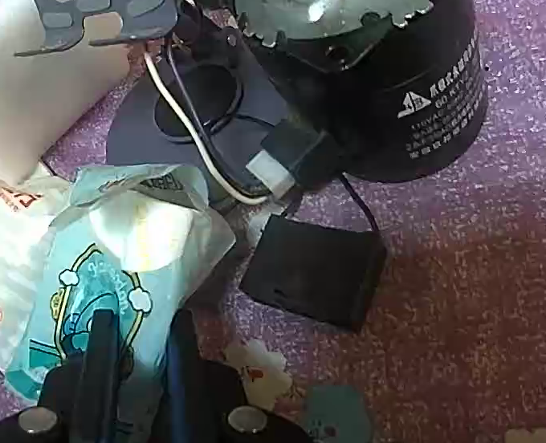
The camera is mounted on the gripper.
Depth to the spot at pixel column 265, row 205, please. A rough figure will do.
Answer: Approximately 143 mm.
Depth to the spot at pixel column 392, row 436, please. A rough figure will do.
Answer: Approximately 102 mm.
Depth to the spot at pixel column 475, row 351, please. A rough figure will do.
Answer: Approximately 103 mm.
